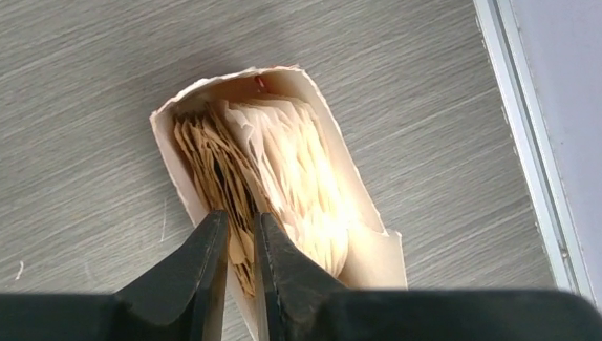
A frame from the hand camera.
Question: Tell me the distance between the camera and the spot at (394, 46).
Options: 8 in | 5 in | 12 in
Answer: 12 in

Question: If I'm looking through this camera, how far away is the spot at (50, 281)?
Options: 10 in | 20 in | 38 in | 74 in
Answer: 10 in

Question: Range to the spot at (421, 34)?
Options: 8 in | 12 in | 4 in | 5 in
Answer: 12 in

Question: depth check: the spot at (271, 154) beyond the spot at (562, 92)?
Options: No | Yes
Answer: No

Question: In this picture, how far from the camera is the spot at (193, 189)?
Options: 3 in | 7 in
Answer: 7 in

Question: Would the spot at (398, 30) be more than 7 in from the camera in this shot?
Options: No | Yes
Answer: Yes

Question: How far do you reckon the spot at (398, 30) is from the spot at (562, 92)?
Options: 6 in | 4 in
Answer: 6 in

